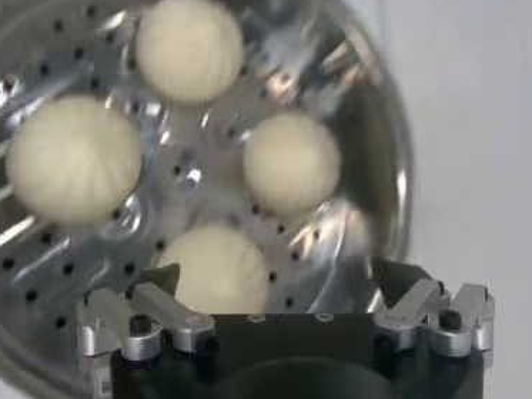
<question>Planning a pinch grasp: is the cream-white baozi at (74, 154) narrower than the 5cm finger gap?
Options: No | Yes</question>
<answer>No</answer>
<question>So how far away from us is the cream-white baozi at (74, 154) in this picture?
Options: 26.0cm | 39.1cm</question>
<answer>26.0cm</answer>
